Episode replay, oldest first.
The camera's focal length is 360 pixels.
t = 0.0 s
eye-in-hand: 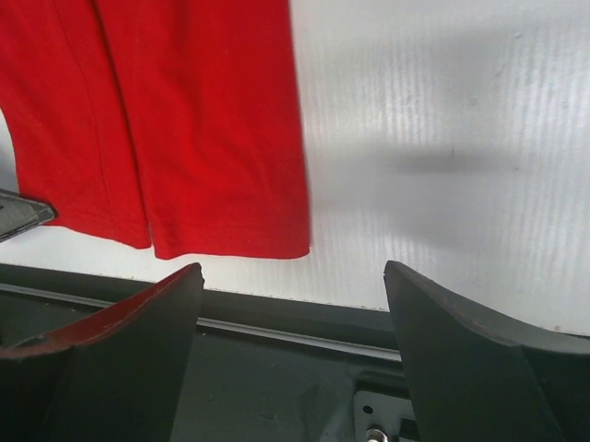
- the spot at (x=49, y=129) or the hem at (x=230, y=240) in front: The hem at (x=230, y=240)
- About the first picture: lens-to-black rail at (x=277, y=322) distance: 24 cm
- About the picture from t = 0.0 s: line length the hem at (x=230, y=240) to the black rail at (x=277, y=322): 7 cm
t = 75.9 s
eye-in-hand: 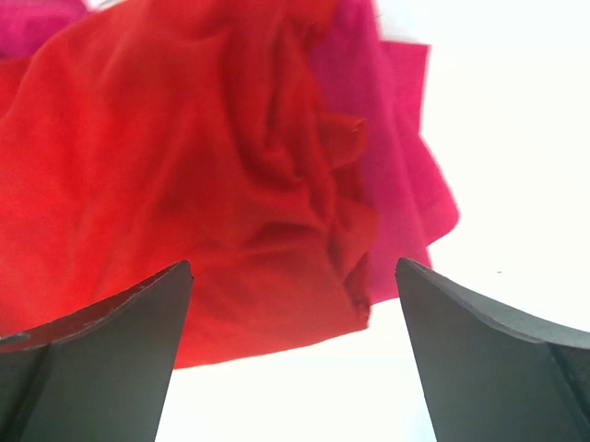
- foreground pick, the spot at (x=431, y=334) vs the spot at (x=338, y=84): The spot at (x=431, y=334)
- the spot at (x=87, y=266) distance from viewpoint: 20 cm
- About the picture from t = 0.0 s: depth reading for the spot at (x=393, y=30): 16 cm
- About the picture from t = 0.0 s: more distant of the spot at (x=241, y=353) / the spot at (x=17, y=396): The spot at (x=241, y=353)
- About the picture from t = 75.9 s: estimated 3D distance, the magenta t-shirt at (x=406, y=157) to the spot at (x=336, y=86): 5 cm
